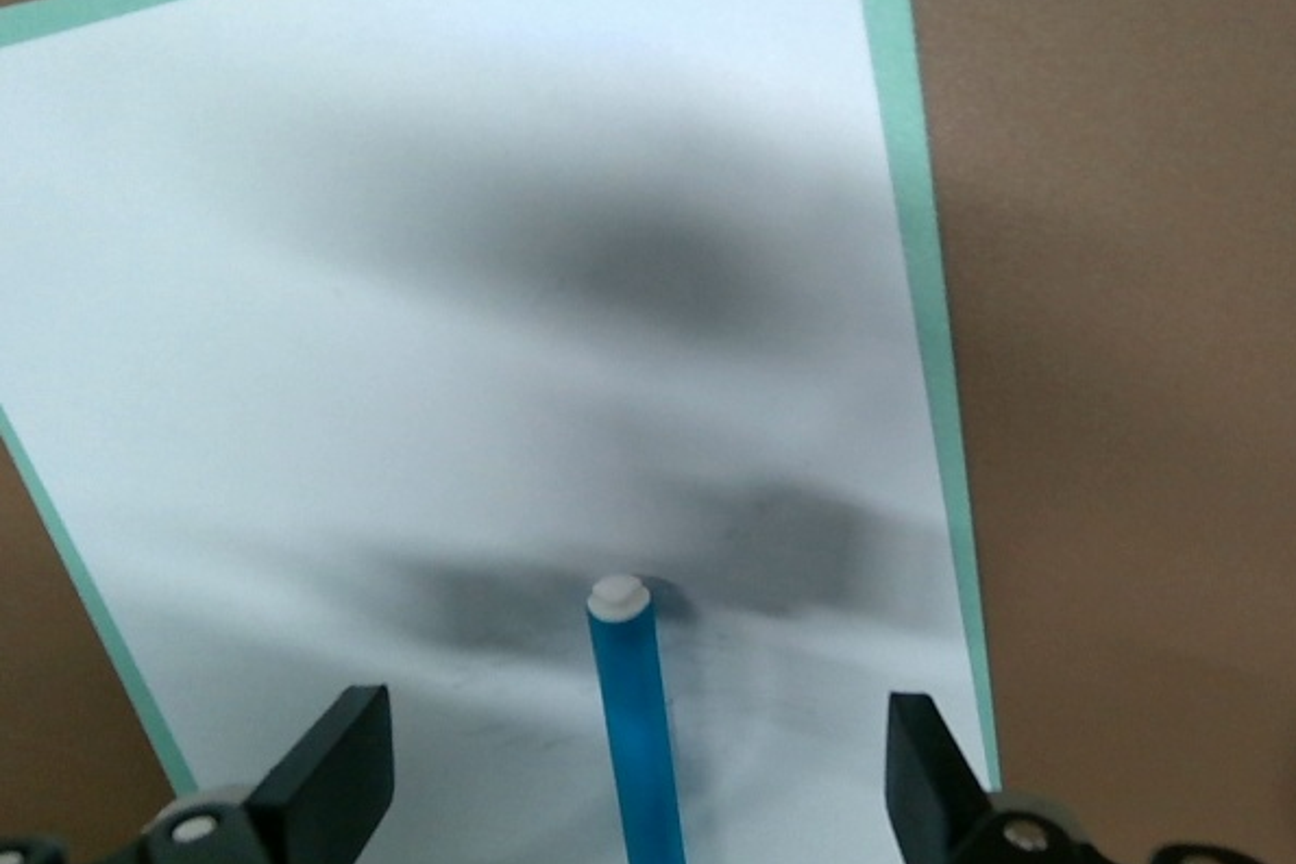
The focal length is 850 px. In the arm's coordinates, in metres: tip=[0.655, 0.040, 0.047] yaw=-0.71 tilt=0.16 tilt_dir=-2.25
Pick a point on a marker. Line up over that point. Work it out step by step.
Marker: at (637, 754)
Going straight down, the gripper lands at: (654, 608)
Offset right in the picture ≈ -0.006 m
Offset up in the picture ≈ -0.038 m
Picture right, in the arm's axes = (cos(yaw), sin(yaw)) = (cos(-0.71), sin(-0.71)) = (0.758, -0.652)
Picture up, in the arm's axes = (-sin(yaw), cos(yaw)) = (0.652, 0.758)
Move = offset right * picture right + offset up * picture up = -0.006 * (0.758, -0.652) + (-0.038) * (0.652, 0.758) = (-0.029, -0.025) m
Goal = tip + move = (0.655, 0.040) + (-0.029, -0.025) = (0.626, 0.015) m
Length of the move = sqrt((-0.029)^2 + (-0.025)^2) = 0.038 m
Lined up before the move (within 0.02 m)? 0.038 >= 0.02, so no
